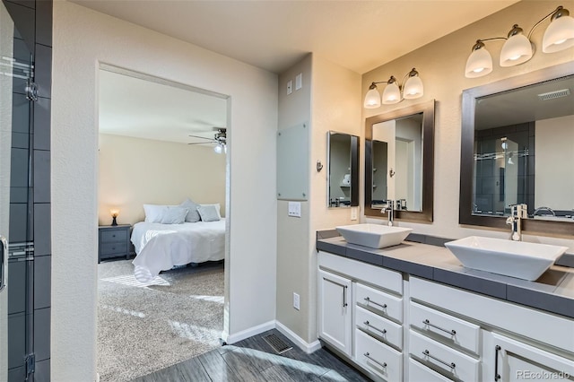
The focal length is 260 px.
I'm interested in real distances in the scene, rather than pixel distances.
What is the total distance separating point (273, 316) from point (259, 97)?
206 cm

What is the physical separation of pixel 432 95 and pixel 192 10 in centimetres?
178

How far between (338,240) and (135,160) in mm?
5034

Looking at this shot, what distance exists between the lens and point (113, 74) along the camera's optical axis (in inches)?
99.4

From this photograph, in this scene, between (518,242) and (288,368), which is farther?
(288,368)

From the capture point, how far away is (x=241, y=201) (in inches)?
89.7

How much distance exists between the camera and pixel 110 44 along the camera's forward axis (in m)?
1.69

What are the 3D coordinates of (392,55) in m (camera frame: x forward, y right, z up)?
(2.12, 0.86, 1.11)

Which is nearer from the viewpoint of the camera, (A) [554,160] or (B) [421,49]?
(A) [554,160]

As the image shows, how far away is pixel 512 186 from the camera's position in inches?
62.6

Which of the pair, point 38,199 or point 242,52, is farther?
point 242,52

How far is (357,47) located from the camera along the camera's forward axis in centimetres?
201

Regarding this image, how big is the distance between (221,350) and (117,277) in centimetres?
261

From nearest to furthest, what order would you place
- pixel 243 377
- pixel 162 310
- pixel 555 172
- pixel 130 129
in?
pixel 555 172 < pixel 243 377 < pixel 162 310 < pixel 130 129

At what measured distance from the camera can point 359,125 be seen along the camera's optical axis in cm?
245

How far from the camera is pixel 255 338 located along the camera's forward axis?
2.30 meters

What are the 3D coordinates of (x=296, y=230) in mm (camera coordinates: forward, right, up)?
(2252, 82, -346)

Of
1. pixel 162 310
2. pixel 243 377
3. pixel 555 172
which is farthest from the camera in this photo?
pixel 162 310

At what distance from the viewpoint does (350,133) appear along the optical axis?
238cm

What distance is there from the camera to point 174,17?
66.7 inches

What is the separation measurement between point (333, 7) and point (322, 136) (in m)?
0.89

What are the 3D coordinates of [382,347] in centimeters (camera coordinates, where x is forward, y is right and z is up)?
(164, 60, -99)

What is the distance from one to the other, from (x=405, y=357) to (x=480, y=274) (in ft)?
2.27
